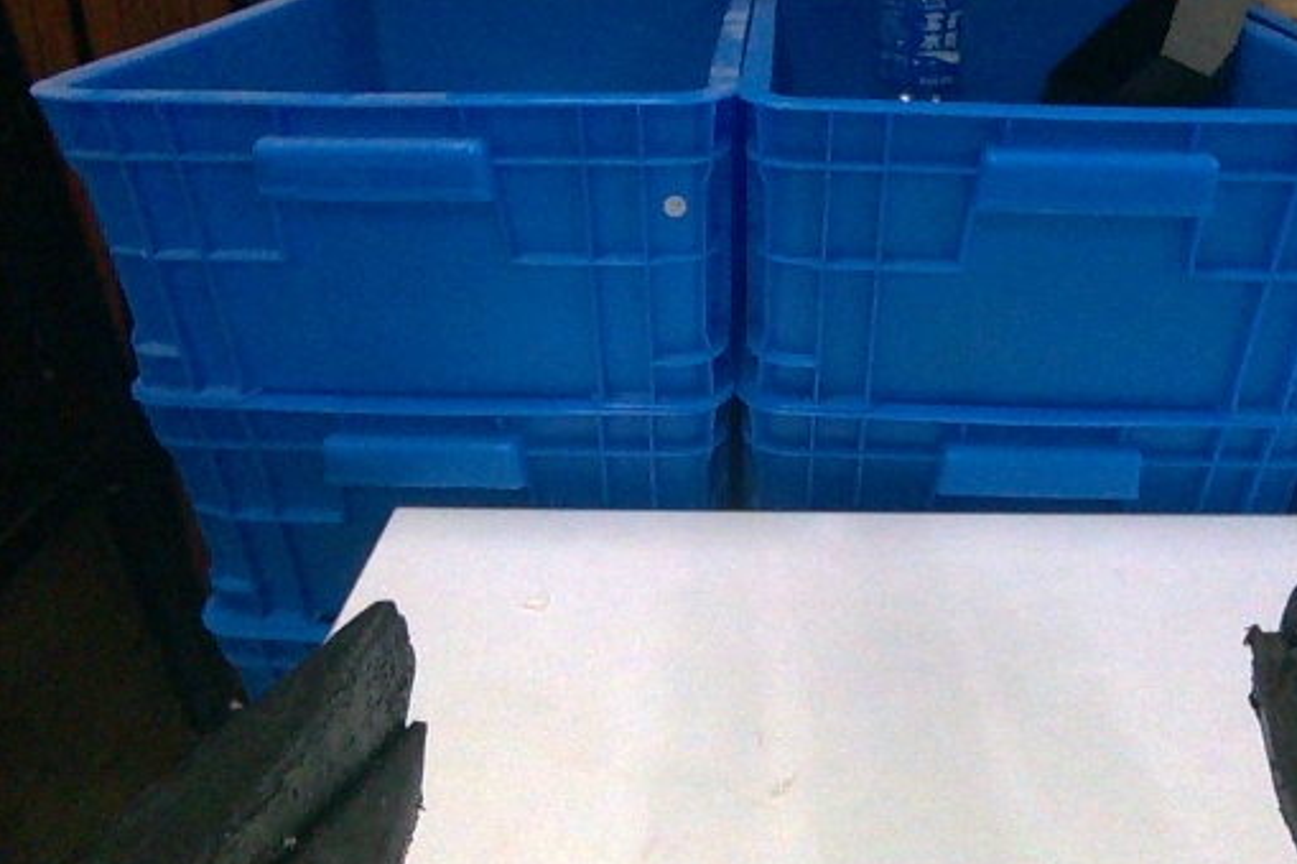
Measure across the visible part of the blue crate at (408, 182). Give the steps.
True span: about 30.2 cm
Edge pixels: (83, 177), (738, 188)
Span in the image = sqrt((738 - 83)^2 + (188 - 177)^2) = 655 px
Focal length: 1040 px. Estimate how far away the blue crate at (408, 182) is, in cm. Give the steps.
Distance = focal length * true span / span in the image = 1040 * 30.2 / 655 = 48.0 cm
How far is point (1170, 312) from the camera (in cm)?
50.0
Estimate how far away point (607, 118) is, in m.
0.45
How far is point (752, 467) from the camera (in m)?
0.56
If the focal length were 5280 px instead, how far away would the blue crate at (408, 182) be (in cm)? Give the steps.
Distance = focal length * true span / span in the image = 5280 * 30.2 / 655 = 243.4 cm
